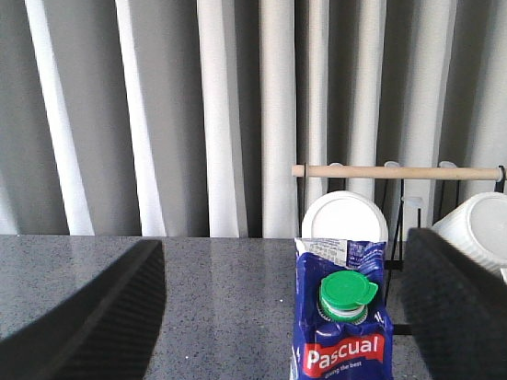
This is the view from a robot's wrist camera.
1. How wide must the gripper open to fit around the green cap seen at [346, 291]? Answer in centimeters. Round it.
I'd estimate 3 cm.
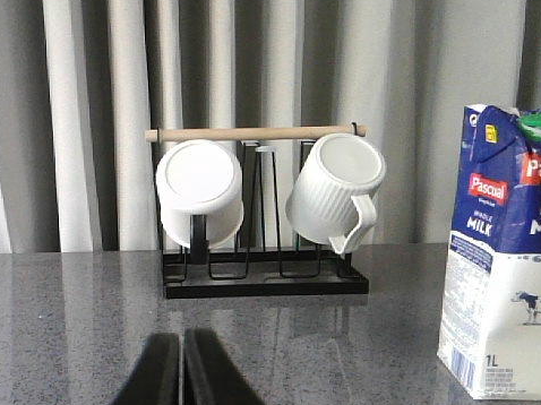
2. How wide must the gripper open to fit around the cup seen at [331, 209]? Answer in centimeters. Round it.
I'd estimate 8 cm.
